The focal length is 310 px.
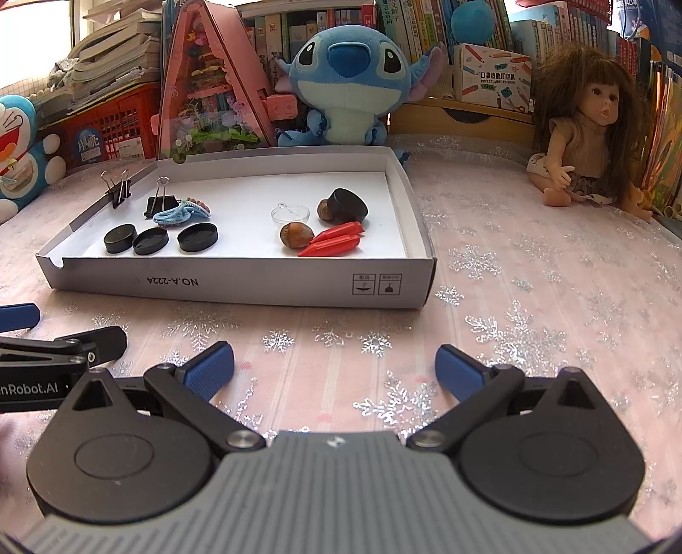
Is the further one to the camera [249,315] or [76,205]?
[76,205]

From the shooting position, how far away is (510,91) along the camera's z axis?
15.07 inches

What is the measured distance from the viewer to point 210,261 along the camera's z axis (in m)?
0.167

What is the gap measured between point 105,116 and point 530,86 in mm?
736

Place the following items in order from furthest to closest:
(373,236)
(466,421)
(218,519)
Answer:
(373,236) > (466,421) > (218,519)

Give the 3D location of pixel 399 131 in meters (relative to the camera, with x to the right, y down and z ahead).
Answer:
(0.093, -0.207, 0.435)

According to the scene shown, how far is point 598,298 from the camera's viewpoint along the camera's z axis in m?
0.185

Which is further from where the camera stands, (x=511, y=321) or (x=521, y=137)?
(x=521, y=137)

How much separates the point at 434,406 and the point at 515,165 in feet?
1.367

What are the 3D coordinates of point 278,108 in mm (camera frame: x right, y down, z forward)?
(-76, -212, 373)

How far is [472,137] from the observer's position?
42.1cm

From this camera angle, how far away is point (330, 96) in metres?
0.329

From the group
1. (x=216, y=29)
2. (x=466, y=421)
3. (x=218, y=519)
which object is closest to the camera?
(x=218, y=519)

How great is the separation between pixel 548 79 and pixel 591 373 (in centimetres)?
37.5

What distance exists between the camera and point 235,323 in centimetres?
17.5

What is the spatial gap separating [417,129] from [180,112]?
13.39 inches

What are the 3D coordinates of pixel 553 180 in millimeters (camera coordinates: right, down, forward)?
(265, -111, 310)

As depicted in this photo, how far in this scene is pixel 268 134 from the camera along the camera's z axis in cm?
37.0

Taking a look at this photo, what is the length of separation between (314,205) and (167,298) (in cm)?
16.1

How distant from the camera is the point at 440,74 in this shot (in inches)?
14.65

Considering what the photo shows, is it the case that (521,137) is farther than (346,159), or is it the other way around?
(521,137)

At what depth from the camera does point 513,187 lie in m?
0.347

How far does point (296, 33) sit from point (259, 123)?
21.5 cm
